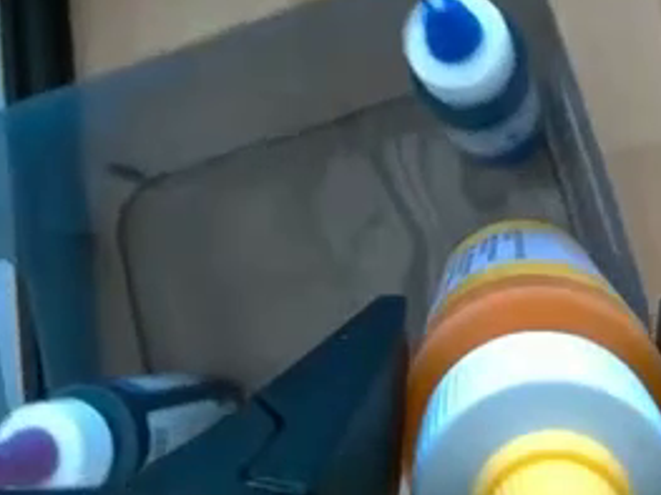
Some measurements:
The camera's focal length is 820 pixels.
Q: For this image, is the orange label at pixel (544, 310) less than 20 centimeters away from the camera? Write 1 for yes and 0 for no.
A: 1
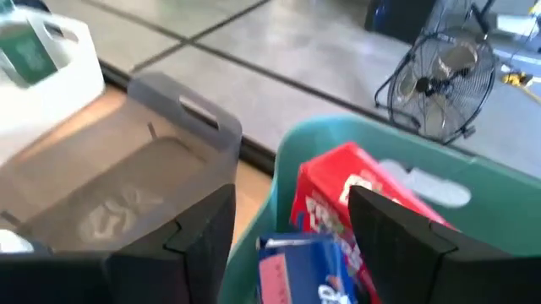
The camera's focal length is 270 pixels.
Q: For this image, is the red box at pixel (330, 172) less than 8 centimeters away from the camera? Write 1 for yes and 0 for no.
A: 0
